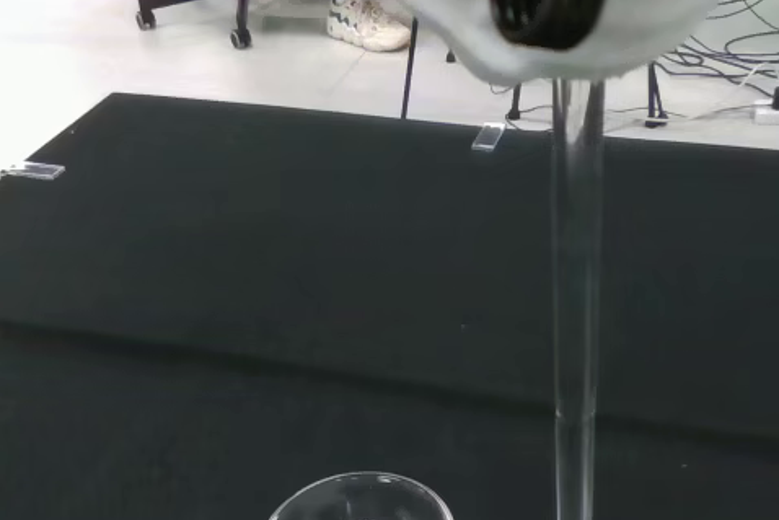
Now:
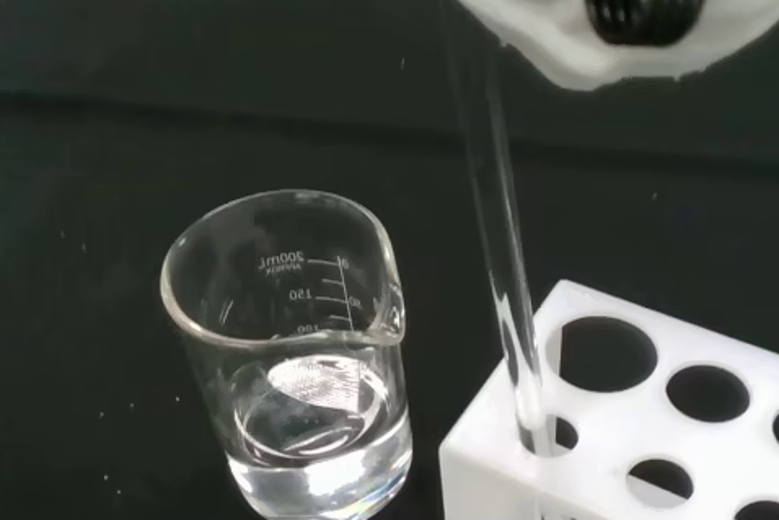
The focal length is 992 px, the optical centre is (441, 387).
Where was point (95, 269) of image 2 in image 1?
[184, 501]
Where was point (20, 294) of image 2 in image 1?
out of view
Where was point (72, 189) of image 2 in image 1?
[170, 424]
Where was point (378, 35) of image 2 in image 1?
[450, 295]
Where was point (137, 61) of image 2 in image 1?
[236, 307]
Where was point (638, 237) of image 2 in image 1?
[680, 503]
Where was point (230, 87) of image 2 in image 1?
[316, 336]
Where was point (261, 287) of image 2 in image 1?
out of view
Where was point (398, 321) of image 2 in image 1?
out of view
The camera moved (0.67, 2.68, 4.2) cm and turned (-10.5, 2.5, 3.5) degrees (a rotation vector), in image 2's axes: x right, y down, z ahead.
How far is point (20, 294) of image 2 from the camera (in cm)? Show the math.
In image 1: out of view, so can't triangulate
Depth by eye ≈ 43.2 cm
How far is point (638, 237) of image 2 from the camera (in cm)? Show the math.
In image 1: (680, 503)
Lens distortion: small
Corrected for the turn = (680, 503) rotated by (10.5, -2.5, -3.5) degrees = (635, 307)
Shift in y = 307 − 237 = 70 px
Pixels from centre = 307 − 387 = -80 px
Depth = (focal length × move down − pixels from centre × move ahead) ÷ shift = (992 × 2.68 − (-80) × 4.2) ÷ 70 = (2658.56 − (-336)) ÷ 70 = 2994.56 ÷ 70 = 42.8 cm
